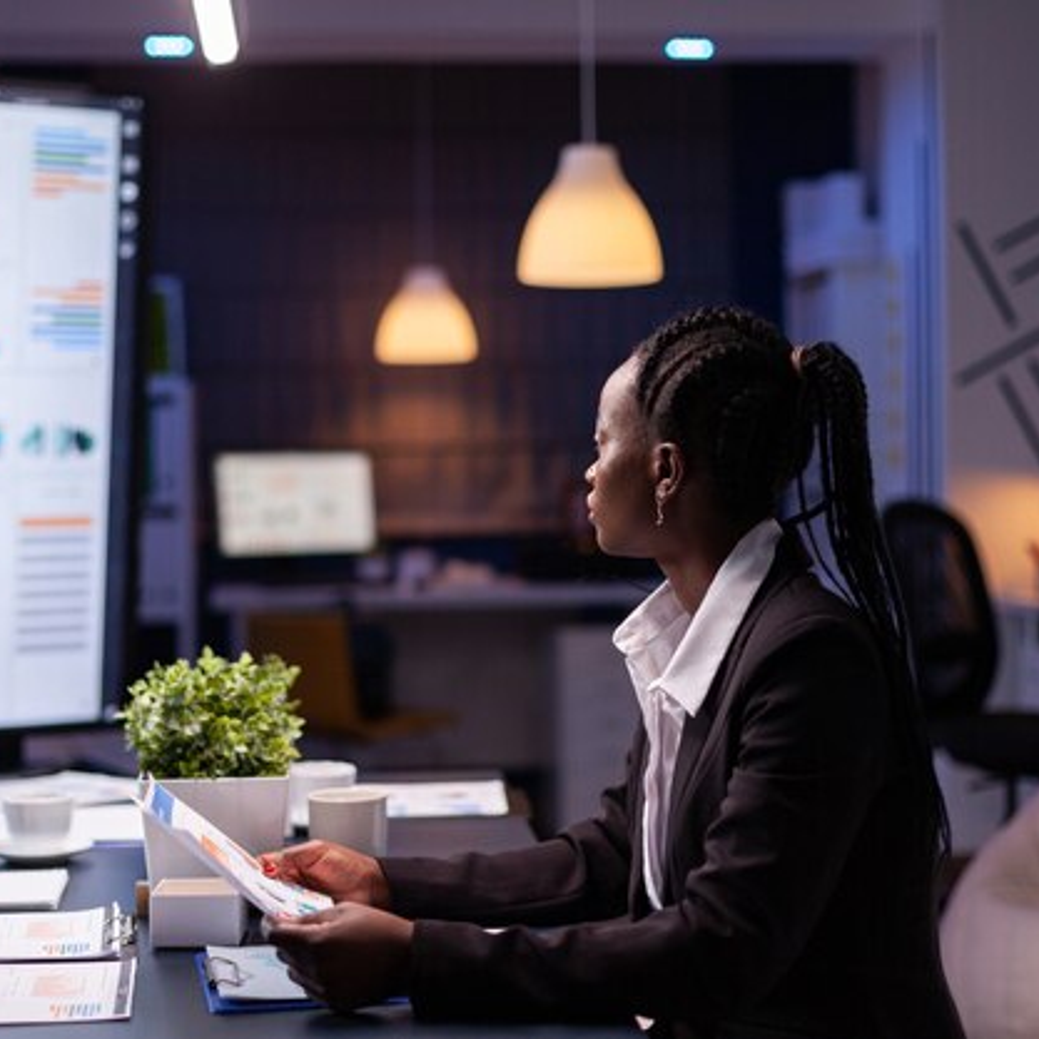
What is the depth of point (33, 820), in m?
2.520
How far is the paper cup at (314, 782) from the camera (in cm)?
266.0
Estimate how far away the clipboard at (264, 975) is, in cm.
191.4
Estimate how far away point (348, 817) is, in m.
2.338
